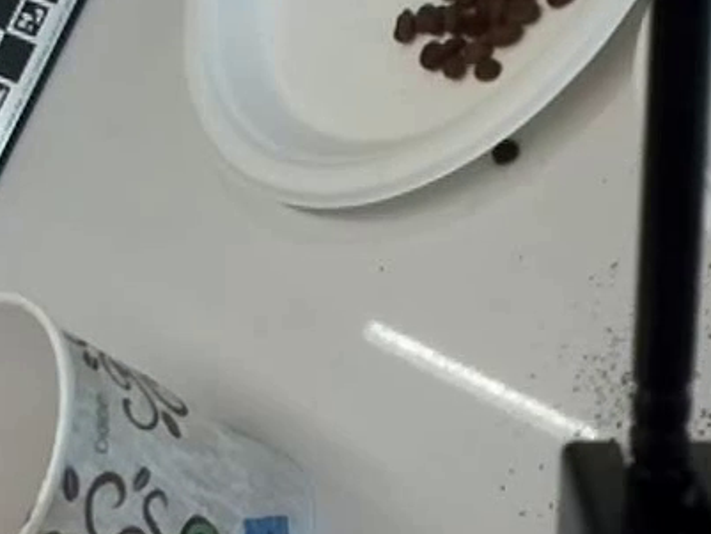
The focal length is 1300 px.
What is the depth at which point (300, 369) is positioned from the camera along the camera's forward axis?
432 millimetres

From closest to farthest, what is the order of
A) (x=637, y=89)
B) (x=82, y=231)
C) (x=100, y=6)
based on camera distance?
(x=637, y=89) < (x=82, y=231) < (x=100, y=6)

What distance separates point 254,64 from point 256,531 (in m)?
0.19

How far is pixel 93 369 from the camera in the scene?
0.34m

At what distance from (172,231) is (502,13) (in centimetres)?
15.3

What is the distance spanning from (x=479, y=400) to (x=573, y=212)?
0.06 m

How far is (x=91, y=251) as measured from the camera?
0.53 m

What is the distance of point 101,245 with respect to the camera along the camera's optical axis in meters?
0.53

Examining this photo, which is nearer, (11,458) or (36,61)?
(11,458)

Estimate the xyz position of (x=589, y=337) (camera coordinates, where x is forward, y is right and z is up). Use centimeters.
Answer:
(36.7, 6.7, -2.0)

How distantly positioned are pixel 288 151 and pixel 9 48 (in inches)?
7.90

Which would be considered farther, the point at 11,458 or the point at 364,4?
the point at 364,4

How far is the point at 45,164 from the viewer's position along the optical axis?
22.51 inches

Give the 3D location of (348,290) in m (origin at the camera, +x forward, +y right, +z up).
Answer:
(0.433, -0.002, -0.008)

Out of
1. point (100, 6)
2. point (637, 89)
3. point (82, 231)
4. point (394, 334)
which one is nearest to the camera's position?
point (637, 89)

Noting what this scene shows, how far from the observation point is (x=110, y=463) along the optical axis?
0.33 meters

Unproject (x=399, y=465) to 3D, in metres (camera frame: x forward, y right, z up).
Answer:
(0.392, 0.014, -0.061)

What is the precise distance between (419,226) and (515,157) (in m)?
0.04

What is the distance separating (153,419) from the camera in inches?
13.90

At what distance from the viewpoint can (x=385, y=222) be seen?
1.422 feet

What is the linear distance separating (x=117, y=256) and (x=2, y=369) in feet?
0.48

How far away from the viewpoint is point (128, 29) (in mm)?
570

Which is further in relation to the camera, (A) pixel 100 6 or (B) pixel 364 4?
(A) pixel 100 6
